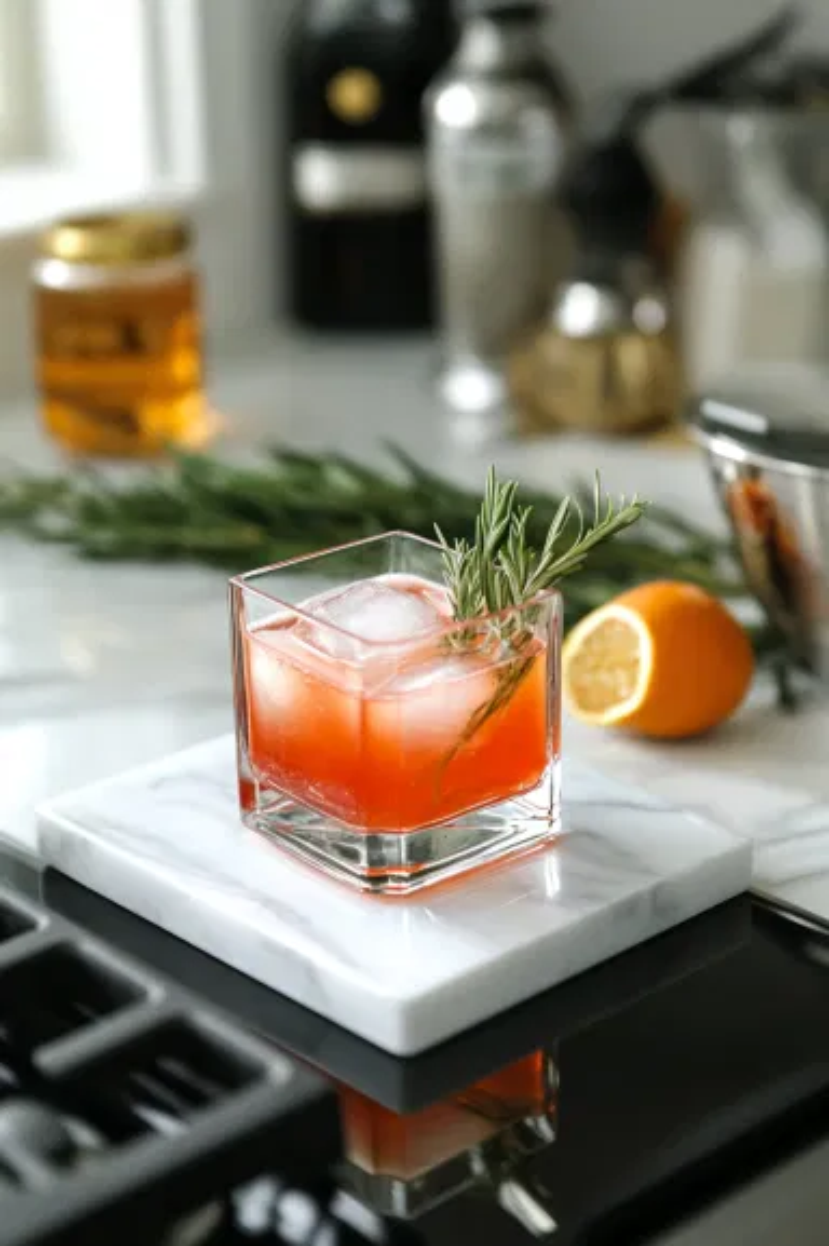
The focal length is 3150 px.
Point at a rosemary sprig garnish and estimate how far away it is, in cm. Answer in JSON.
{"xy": [519, 575], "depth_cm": 97.1}
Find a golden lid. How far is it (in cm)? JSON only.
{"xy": [117, 238], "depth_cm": 138.4}
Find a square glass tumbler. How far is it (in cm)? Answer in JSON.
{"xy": [391, 715], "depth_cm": 93.9}
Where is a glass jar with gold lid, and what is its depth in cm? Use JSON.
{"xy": [119, 335], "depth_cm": 141.3}
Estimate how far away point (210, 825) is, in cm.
99.3
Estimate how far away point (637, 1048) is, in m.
0.918
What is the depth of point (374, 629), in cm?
95.8
